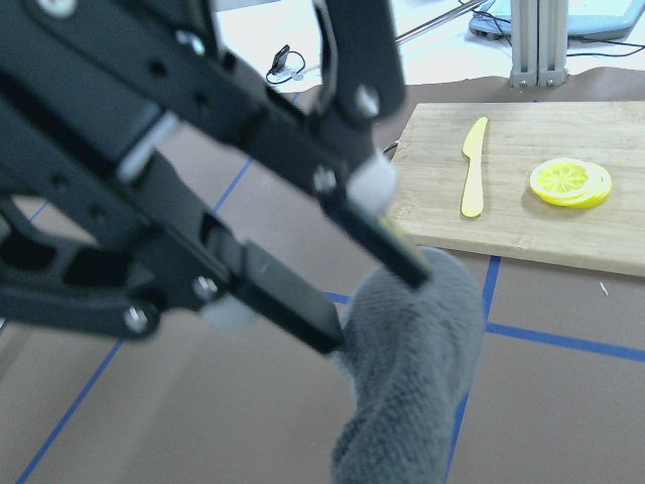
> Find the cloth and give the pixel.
<413, 382>
